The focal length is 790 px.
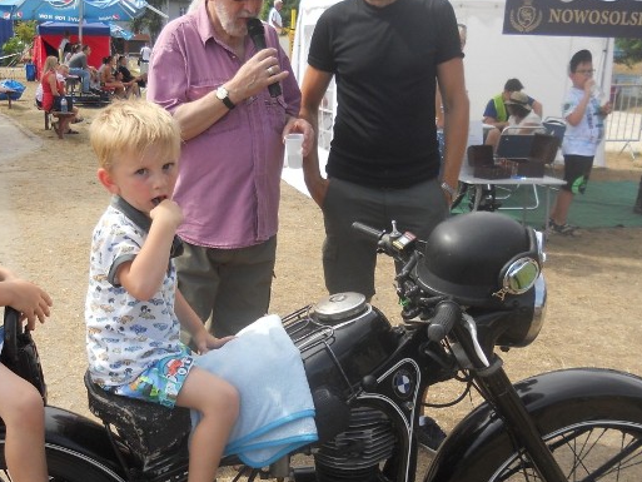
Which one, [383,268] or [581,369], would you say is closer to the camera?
[581,369]

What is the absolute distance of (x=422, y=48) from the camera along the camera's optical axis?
3465mm

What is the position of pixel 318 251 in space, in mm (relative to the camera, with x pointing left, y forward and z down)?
(29, 7508, 98)

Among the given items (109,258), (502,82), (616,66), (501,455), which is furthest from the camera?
(616,66)

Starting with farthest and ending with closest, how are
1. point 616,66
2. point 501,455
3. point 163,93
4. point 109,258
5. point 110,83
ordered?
1. point 616,66
2. point 110,83
3. point 163,93
4. point 501,455
5. point 109,258

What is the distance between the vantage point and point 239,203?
314 cm

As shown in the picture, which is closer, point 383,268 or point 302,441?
point 302,441

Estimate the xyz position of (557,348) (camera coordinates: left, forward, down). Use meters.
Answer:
(-1.51, 5.24, 0.70)

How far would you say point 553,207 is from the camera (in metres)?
9.26

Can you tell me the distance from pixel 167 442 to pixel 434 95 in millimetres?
2185

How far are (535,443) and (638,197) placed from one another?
834 centimetres

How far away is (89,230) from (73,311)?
2.62 m

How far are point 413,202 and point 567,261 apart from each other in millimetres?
4417

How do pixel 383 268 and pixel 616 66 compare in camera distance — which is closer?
pixel 383 268

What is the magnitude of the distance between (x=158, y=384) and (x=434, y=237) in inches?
34.0

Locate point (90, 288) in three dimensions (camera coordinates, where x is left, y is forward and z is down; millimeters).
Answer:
(632, 2126, 129)

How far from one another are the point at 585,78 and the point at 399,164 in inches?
253

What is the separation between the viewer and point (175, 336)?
7.12ft

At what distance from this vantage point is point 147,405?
2045mm

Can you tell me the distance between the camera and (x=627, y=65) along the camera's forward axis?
89.0ft

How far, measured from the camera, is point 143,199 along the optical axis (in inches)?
81.3

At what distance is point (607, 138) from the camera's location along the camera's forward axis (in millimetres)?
15436

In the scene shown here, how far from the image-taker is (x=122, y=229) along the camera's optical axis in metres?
2.04
